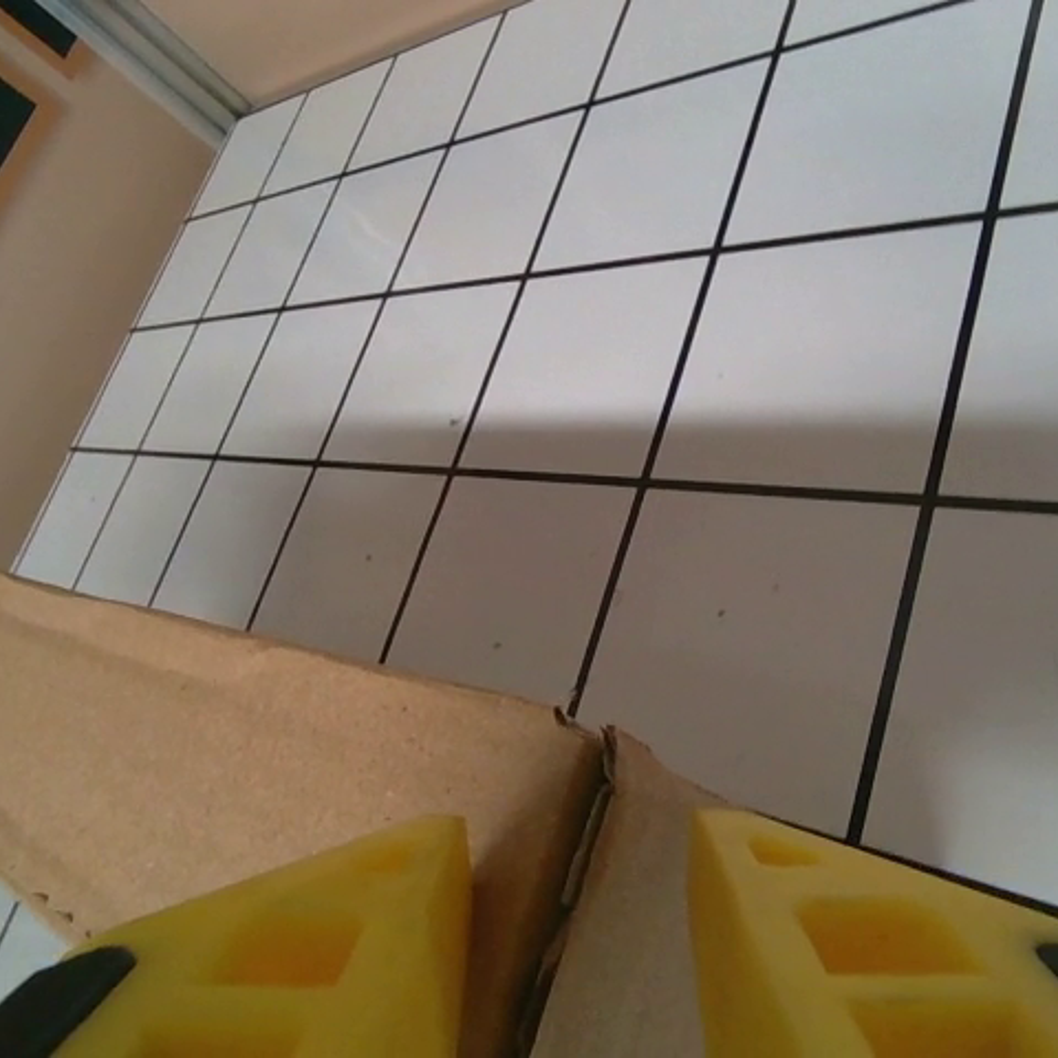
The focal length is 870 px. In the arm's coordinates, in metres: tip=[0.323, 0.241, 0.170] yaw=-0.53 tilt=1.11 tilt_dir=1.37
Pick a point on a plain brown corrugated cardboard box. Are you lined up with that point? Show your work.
Plain brown corrugated cardboard box: pixel (131, 759)
Spot straight below the gripper: (583, 861)
Gap right in the image ≈ -0.096 m
Gap up in the image ≈ 0.029 m
Image right, in the arm's axes = (cos(yaw), sin(yaw)) = (cos(-0.53), sin(-0.53)) = (0.863, -0.506)
Image up, in the arm's axes = (-sin(yaw), cos(yaw)) = (0.506, 0.863)
Move = gap right × image right + gap up × image up = -0.096 × (0.863, -0.506) + 0.029 × (0.506, 0.863) = (-0.068, 0.074) m
Goal = tip + move = (0.323, 0.241) + (-0.068, 0.074) = (0.255, 0.315) m
Distance to move = √((-0.068)² + 0.074²) = 0.100 m
Lined up (within 0.02 m)? 0.100 ≥ 0.02, so no
